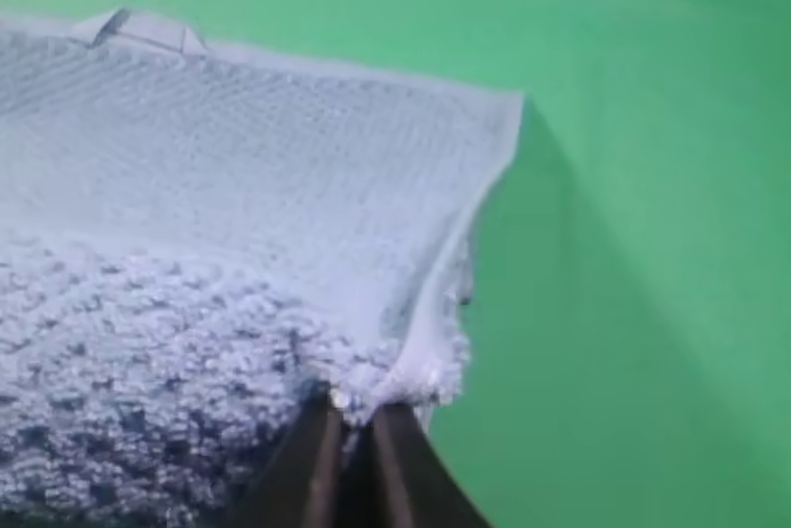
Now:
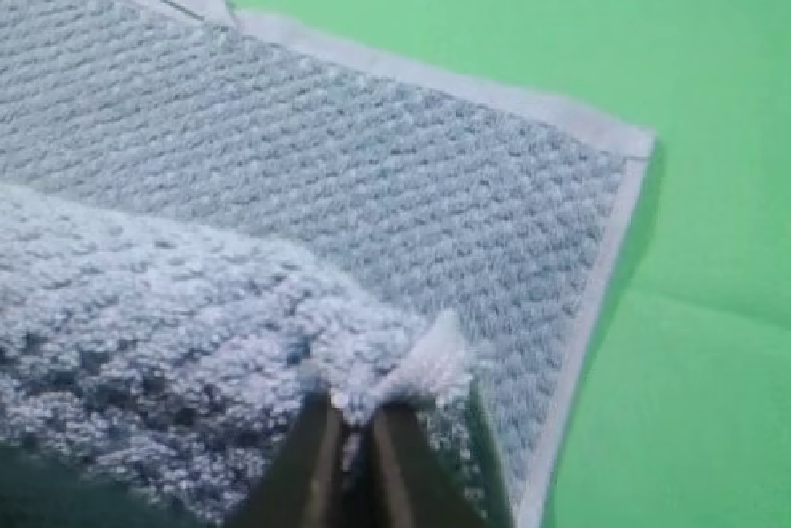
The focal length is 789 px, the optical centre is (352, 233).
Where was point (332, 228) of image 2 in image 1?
out of view
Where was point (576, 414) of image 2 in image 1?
out of view
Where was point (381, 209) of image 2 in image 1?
hidden
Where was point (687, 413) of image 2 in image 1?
out of view
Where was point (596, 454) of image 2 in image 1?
out of view
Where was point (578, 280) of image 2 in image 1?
out of view
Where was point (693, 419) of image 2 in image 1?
out of view
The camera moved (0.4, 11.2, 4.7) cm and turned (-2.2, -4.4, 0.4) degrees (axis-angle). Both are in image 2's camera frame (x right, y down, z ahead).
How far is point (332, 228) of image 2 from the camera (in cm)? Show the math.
In image 1: out of view, so can't triangulate
Estimated depth ≈ 27.2 cm
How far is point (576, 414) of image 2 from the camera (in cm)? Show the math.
In image 1: out of view, so can't triangulate
Estimated depth ≈ 26.4 cm
